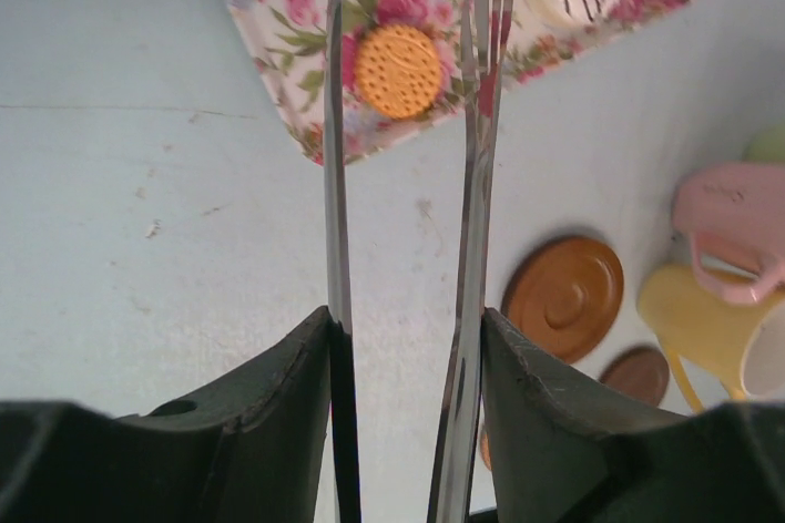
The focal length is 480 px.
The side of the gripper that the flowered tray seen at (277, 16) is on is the left.
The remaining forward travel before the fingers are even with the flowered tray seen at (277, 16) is 0.160 metres.
